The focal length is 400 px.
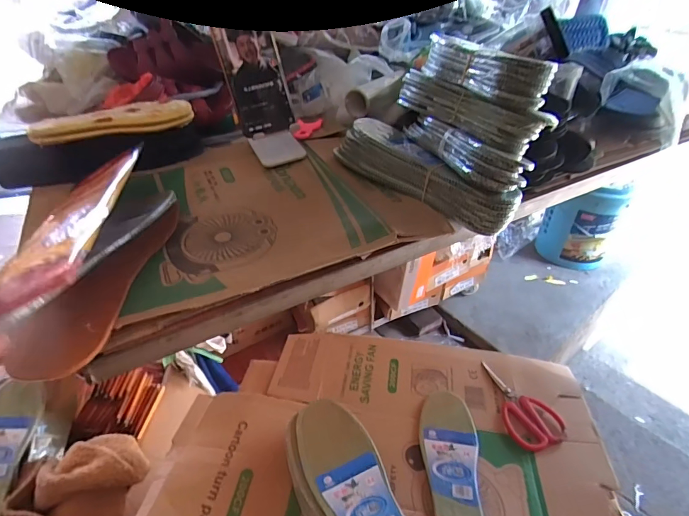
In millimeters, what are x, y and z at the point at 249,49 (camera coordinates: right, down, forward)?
(-122, -267, 517)

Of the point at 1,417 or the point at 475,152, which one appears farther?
the point at 1,417

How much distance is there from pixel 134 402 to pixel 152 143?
0.482m

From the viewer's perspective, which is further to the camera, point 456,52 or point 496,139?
point 456,52

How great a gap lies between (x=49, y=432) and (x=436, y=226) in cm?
76.8

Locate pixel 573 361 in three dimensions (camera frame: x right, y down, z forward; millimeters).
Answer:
(836, 379, 1477)

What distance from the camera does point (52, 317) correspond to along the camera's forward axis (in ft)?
1.064

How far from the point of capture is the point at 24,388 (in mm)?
677

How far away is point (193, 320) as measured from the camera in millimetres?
370

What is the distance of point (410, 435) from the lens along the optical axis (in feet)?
1.794

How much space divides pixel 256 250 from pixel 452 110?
29.0 cm

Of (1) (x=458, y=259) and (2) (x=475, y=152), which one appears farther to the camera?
(1) (x=458, y=259)

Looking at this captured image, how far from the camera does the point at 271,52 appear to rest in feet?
1.727

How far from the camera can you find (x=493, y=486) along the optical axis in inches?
19.34

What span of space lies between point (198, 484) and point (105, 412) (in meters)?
0.372

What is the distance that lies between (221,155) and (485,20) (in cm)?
69.0

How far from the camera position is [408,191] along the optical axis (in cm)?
49.9

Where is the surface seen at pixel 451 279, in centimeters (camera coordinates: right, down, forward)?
(32.9, 6.6, 124.0)

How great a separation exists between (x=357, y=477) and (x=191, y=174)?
0.433 m

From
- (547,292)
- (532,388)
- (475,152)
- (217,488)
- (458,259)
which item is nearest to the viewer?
(475,152)

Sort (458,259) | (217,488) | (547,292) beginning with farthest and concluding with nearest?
1. (547,292)
2. (458,259)
3. (217,488)

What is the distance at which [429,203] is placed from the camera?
0.483 m

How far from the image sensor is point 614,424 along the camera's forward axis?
43.78 inches
